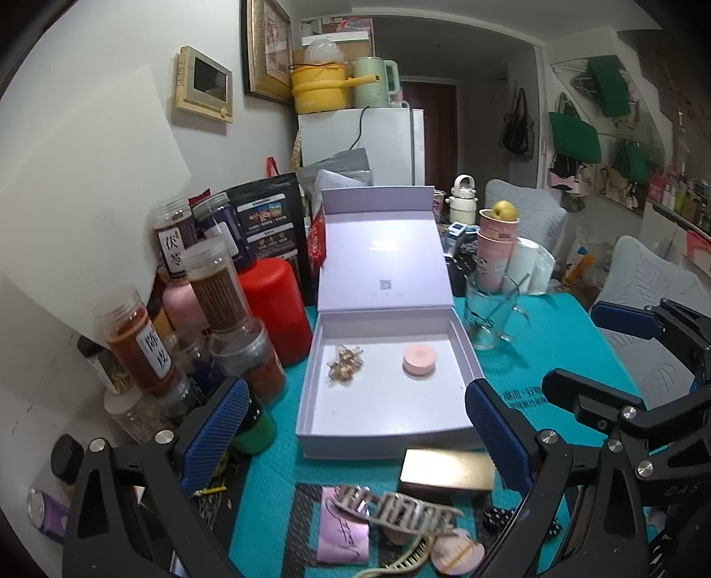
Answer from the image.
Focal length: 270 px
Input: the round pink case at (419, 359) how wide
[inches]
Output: 2.0
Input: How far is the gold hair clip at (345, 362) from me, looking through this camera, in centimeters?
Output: 39.3
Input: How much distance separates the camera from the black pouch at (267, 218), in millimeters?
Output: 430
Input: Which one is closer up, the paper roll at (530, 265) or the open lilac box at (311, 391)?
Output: open lilac box
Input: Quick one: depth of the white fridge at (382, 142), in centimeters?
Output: 95.7
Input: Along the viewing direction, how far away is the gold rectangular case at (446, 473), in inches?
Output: 8.8
